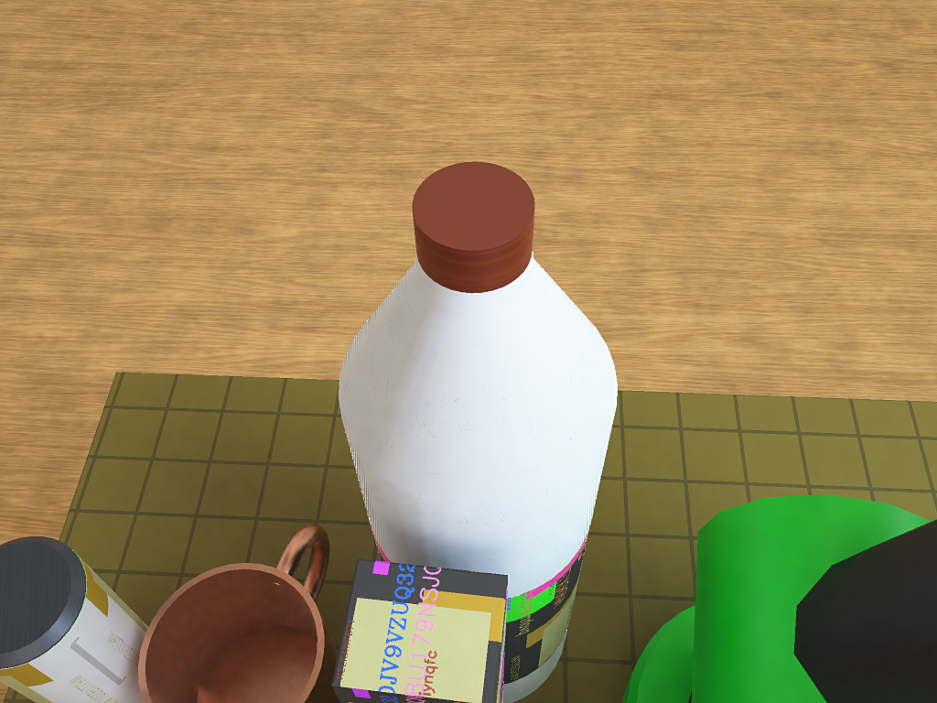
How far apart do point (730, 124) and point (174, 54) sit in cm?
118.2

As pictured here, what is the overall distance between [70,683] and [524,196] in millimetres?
288

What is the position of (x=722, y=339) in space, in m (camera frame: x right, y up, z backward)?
(0.416, 0.020, -1.457)

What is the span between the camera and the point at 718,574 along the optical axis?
1.115ft

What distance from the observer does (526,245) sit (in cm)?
21.8

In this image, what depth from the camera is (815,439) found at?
0.530 meters

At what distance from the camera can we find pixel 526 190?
219 mm

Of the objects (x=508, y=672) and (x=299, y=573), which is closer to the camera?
(x=508, y=672)

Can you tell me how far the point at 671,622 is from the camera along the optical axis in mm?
436

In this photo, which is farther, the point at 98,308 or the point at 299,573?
the point at 98,308

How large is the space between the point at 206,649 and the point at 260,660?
29mm

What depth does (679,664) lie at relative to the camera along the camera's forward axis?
42.2 centimetres

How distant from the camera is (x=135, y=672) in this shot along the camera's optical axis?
40.3 centimetres

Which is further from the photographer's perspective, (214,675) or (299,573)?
(299,573)

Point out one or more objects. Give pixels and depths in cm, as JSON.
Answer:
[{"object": "mug", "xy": [244, 634], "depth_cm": 46.6}]

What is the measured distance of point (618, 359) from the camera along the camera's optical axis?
1439 millimetres

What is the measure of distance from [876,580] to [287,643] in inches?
11.78

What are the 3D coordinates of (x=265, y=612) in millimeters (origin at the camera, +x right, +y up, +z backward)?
(-103, -133, -451)
